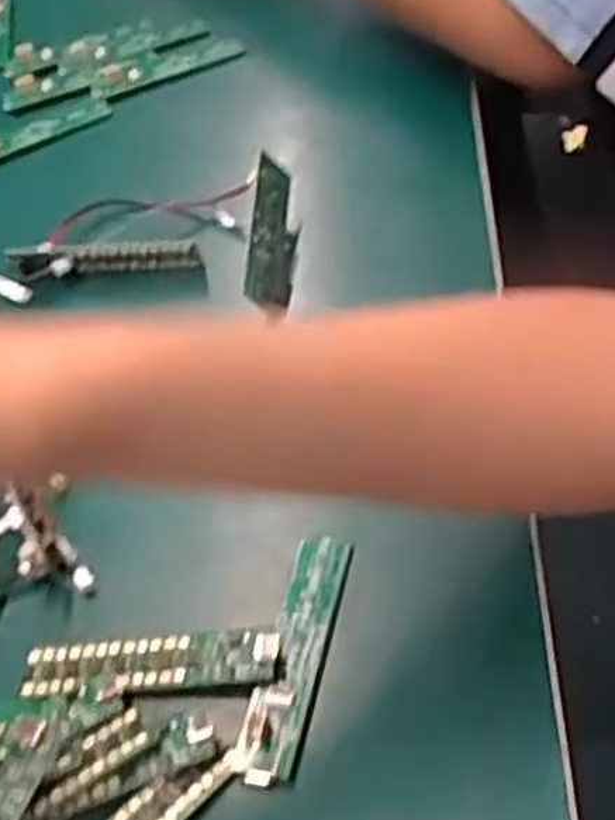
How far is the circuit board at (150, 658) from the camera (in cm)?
32.2
